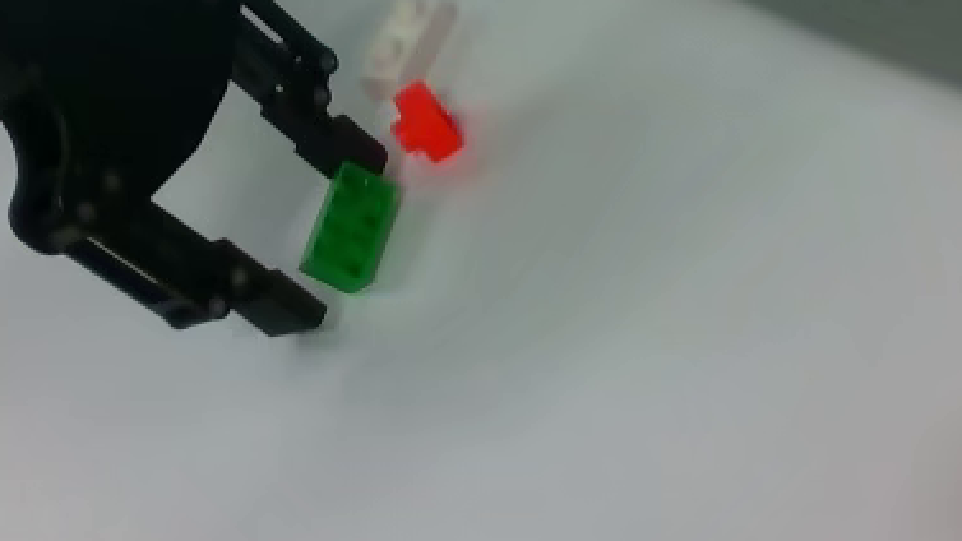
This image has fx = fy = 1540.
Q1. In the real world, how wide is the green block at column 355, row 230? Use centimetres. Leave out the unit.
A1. 1.9

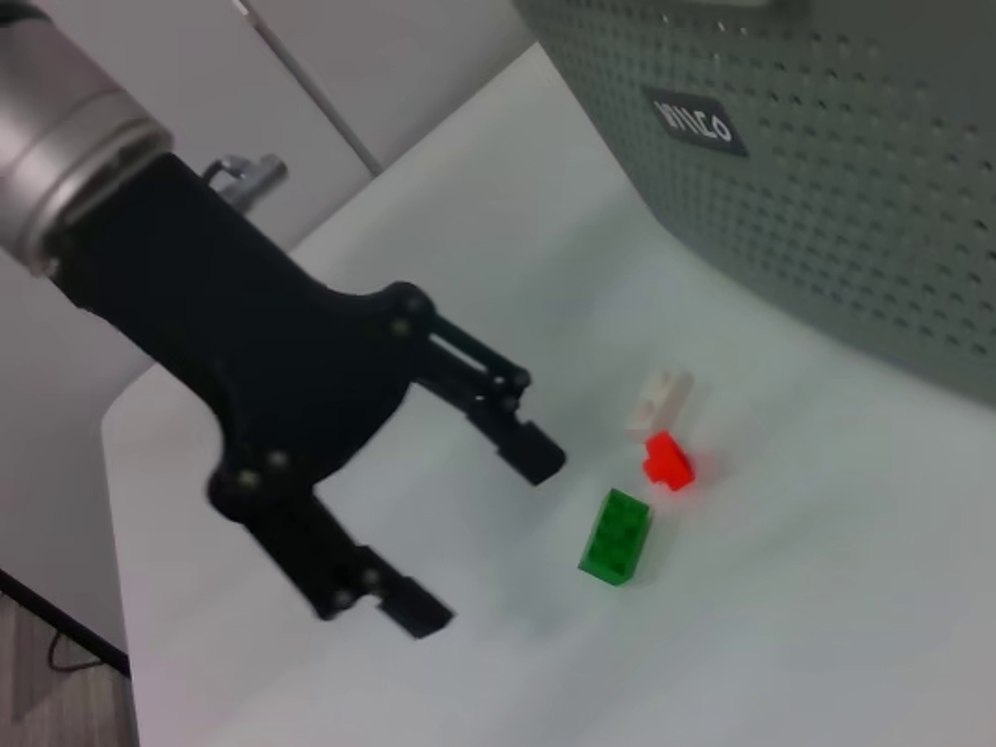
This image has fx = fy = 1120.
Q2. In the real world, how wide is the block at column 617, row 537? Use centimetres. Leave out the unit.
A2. 1.8

